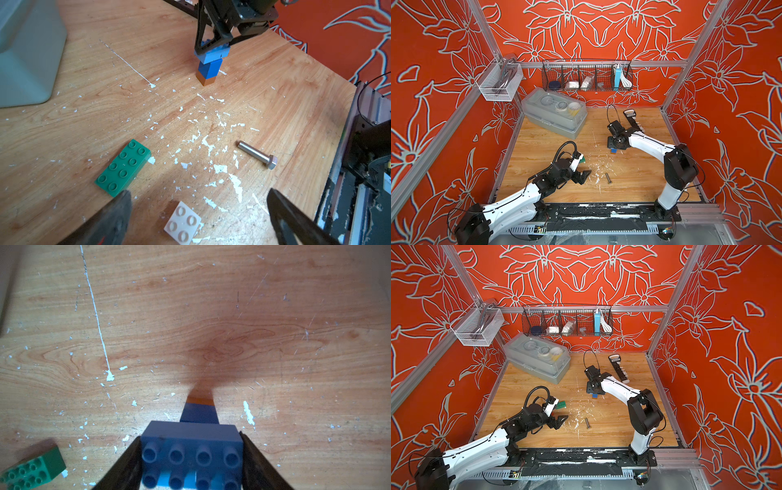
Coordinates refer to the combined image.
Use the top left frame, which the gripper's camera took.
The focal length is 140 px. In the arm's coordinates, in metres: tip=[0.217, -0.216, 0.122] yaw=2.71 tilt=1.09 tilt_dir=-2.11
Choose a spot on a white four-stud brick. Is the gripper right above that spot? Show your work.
White four-stud brick: pixel (183, 222)
Where the gripper would land: (183, 206)
Offset right in the image ≈ 0.000 m
Offset up in the image ≈ -0.015 m
Image right, in the arm's axes = (cos(yaw), sin(yaw)) = (cos(2.71), sin(2.71)) = (-0.908, 0.418)
Image up, in the arm's axes = (-sin(yaw), cos(yaw)) = (-0.418, -0.908)
Move = offset right × image right + offset up × image up = 0.000 × (-0.908, 0.418) + (-0.015) × (-0.418, -0.908) = (0.006, 0.014) m
Target = tip + move = (0.217, -0.216) + (0.006, 0.014) = (0.223, -0.202) m
Distance to move = √(0.006² + 0.014²) = 0.015 m
Lined up (within 0.02 m)? 0.015 < 0.02, so yes
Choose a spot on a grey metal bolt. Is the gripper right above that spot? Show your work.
Grey metal bolt: pixel (257, 154)
Where the gripper would land: (183, 206)
Offset right in the image ≈ 0.122 m
Offset up in the image ≈ 0.072 m
Image right, in the arm's axes = (cos(yaw), sin(yaw)) = (cos(2.71), sin(2.71)) = (-0.908, 0.418)
Image up, in the arm's axes = (-sin(yaw), cos(yaw)) = (-0.418, -0.908)
Move = offset right × image right + offset up × image up = 0.122 × (-0.908, 0.418) + 0.072 × (-0.418, -0.908) = (-0.141, -0.014) m
Target = tip + move = (0.217, -0.216) + (-0.141, -0.014) = (0.076, -0.230) m
Distance to move = √((-0.141)² + (-0.014)²) = 0.142 m
Lined up (within 0.02 m)? 0.142 ≥ 0.02, so no
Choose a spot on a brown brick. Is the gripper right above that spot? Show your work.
Brown brick: pixel (207, 82)
Where the gripper would land: (183, 206)
Offset right in the image ≈ 0.041 m
Offset up in the image ≈ 0.222 m
Image right, in the arm's axes = (cos(yaw), sin(yaw)) = (cos(2.71), sin(2.71)) = (-0.908, 0.418)
Image up, in the arm's axes = (-sin(yaw), cos(yaw)) = (-0.418, -0.908)
Move = offset right × image right + offset up × image up = 0.041 × (-0.908, 0.418) + 0.222 × (-0.418, -0.908) = (-0.130, -0.184) m
Target = tip + move = (0.217, -0.216) + (-0.130, -0.184) = (0.087, -0.400) m
Distance to move = √((-0.130)² + (-0.184)²) = 0.225 m
Lined up (within 0.02 m)? 0.225 ≥ 0.02, so no
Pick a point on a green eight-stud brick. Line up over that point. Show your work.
Green eight-stud brick: pixel (123, 167)
Where the gripper would land: (183, 206)
Offset right in the image ≈ -0.080 m
Offset up in the image ≈ 0.040 m
Image right, in the arm's axes = (cos(yaw), sin(yaw)) = (cos(2.71), sin(2.71)) = (-0.908, 0.418)
Image up, in the arm's axes = (-sin(yaw), cos(yaw)) = (-0.418, -0.908)
Move = offset right × image right + offset up × image up = -0.080 × (-0.908, 0.418) + 0.040 × (-0.418, -0.908) = (0.056, -0.070) m
Target = tip + move = (0.217, -0.216) + (0.056, -0.070) = (0.273, -0.286) m
Distance to move = √(0.056² + (-0.070)²) = 0.090 m
Lined up before moving (within 0.02 m)? 0.090 ≥ 0.02, so no
